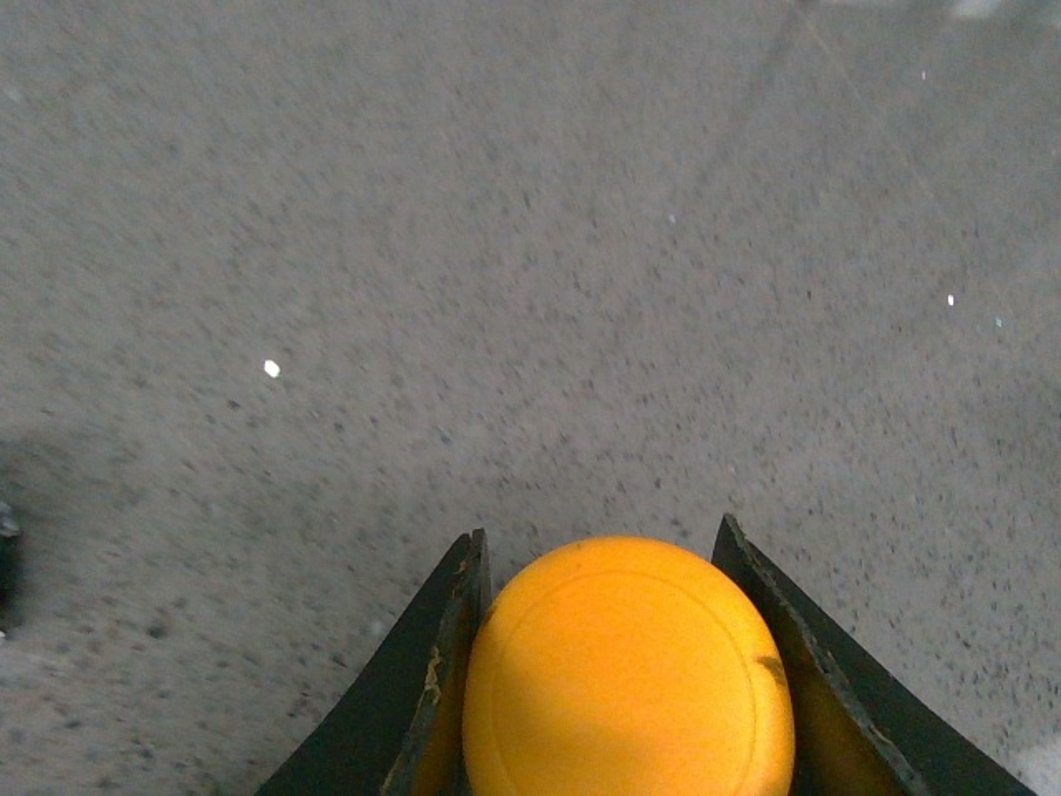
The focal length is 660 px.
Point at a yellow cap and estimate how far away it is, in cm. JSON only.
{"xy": [627, 672], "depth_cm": 7.4}
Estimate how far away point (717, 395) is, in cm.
23.9
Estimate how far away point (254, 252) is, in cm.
22.6
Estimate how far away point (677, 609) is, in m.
0.08
